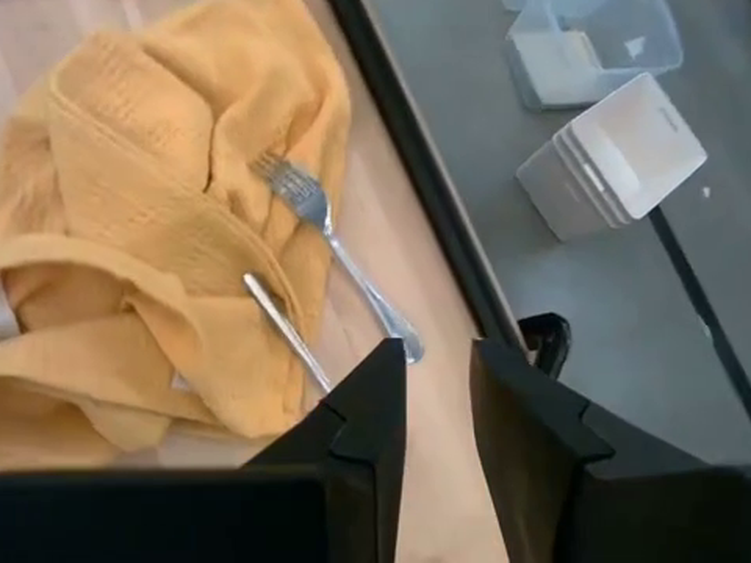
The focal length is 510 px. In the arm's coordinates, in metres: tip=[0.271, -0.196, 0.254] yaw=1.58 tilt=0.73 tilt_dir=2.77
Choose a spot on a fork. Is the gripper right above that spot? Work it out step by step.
Fork: pixel (330, 235)
Where the gripper would land: (281, 420)
Gap right in the image ≈ 0.026 m
Gap up in the image ≈ 0.133 m
Image right, in the arm's axes = (cos(yaw), sin(yaw)) = (cos(1.58), sin(1.58)) = (-0.009, 1.000)
Image up, in the arm's axes = (-sin(yaw), cos(yaw)) = (-1.000, -0.009)
Move = gap right * image right + gap up * image up = 0.026 * (-0.009, 1.000) + 0.133 * (-1.000, -0.009) = (-0.133, 0.025) m
New position = tip + move = (0.271, -0.196) + (-0.133, 0.025) = (0.138, -0.171) m
Length of the move = sqrt((-0.133)^2 + 0.025^2) = 0.135 m
Lined up (within 0.02 m)? 0.135 >= 0.02, so no
